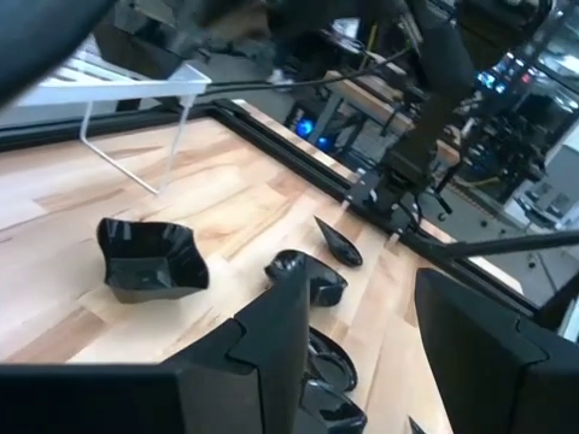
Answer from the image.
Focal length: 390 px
camera-nearest of point (314, 113) and point (104, 265) = point (104, 265)
camera-nearest of point (541, 103) and point (550, 323) = point (550, 323)
camera-nearest of point (562, 63) and point (451, 163) = point (451, 163)
